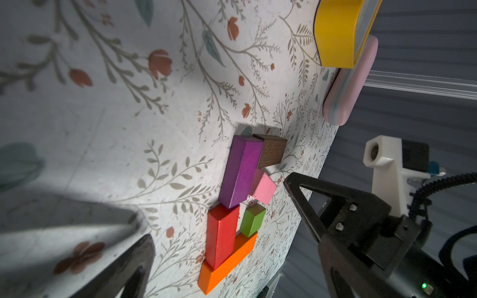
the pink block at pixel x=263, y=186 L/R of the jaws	right
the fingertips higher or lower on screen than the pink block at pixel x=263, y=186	lower
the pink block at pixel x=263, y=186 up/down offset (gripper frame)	0.03 m down
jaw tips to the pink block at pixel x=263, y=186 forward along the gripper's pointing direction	0.08 m
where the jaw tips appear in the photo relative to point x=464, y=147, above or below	below
